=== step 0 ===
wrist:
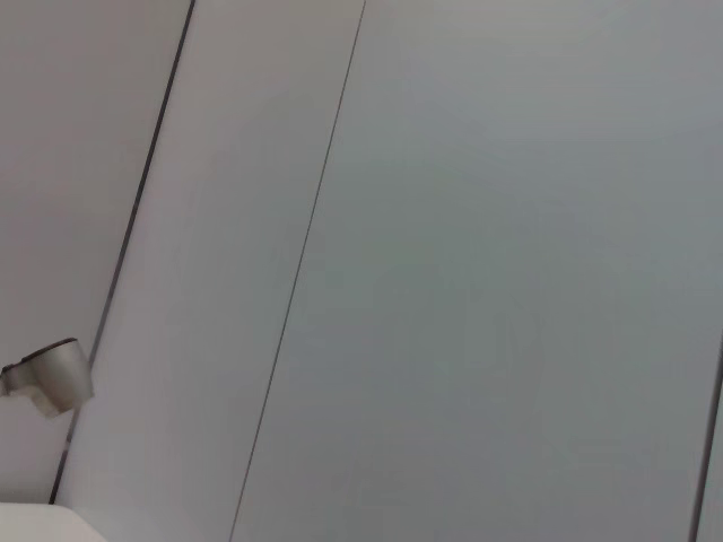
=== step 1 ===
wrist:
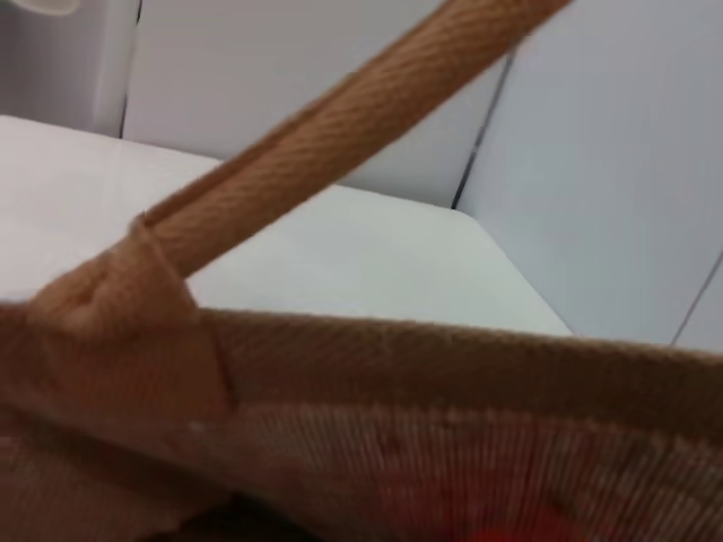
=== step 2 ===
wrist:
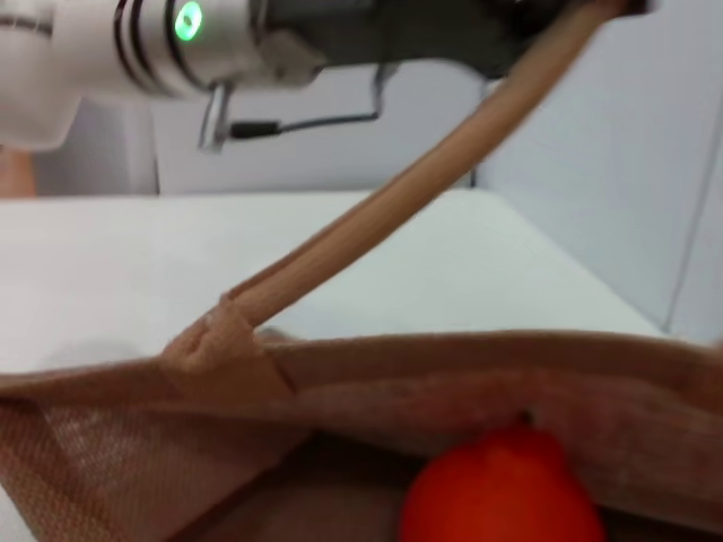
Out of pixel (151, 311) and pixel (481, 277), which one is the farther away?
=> pixel (481, 277)
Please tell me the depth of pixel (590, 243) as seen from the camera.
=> 0.653 m
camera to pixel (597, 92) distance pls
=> 0.617 m
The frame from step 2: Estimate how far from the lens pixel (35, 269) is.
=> 0.633 m
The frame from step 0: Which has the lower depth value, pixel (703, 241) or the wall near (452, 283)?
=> pixel (703, 241)
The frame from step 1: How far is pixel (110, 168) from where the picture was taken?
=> 0.643 m
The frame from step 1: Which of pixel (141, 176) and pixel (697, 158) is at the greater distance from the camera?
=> pixel (141, 176)
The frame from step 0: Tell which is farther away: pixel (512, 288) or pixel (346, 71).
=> pixel (346, 71)
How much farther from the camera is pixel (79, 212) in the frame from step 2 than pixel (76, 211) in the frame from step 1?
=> 0.225 m
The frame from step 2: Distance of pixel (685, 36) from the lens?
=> 0.503 m
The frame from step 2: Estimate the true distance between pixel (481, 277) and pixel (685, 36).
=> 0.269 m
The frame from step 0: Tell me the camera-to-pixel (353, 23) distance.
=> 0.680 m
